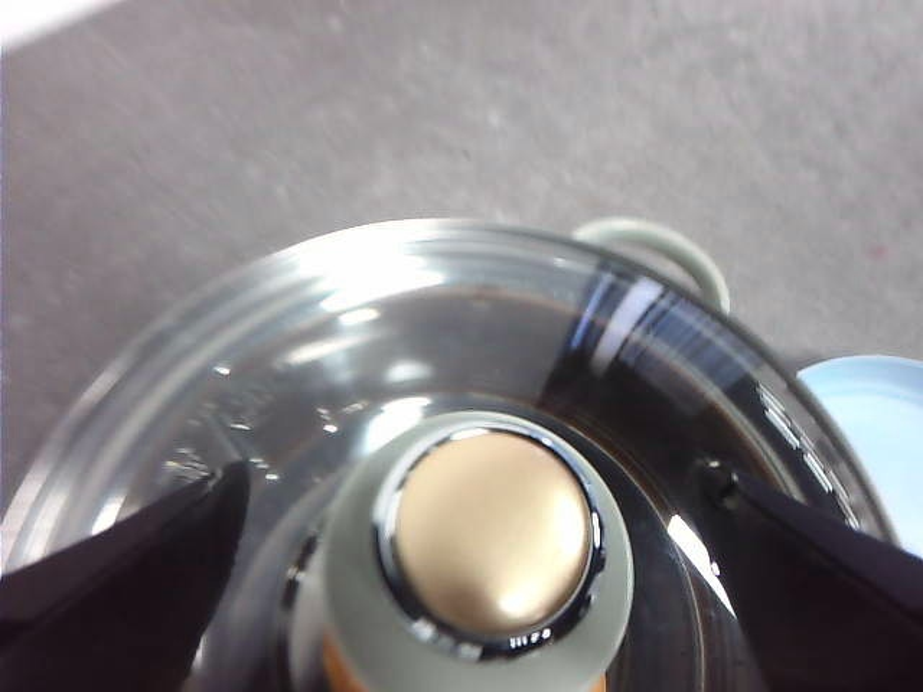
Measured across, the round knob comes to 39 millimetres.
